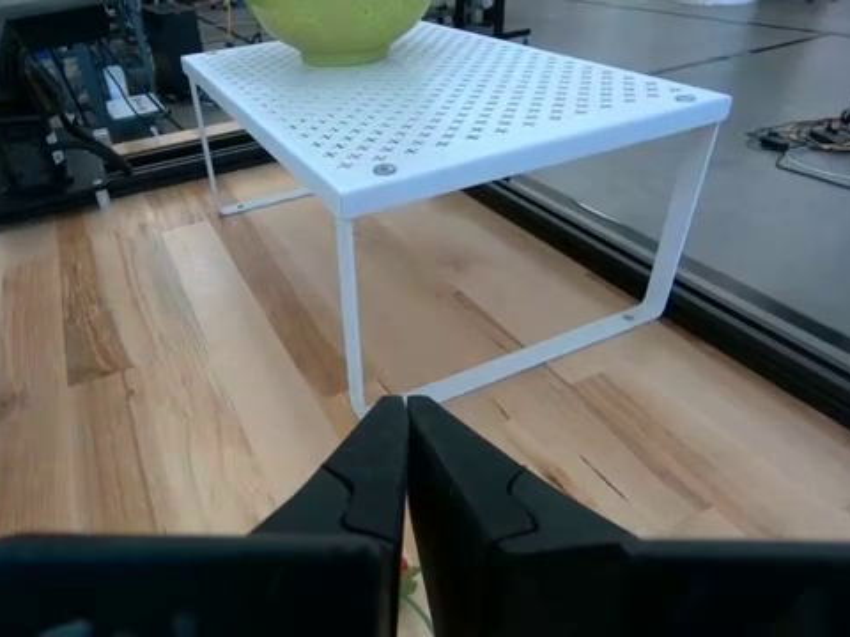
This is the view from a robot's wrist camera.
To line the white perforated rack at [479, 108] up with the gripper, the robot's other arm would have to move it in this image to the left.
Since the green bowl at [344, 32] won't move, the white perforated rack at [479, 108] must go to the left in the image to meet it.
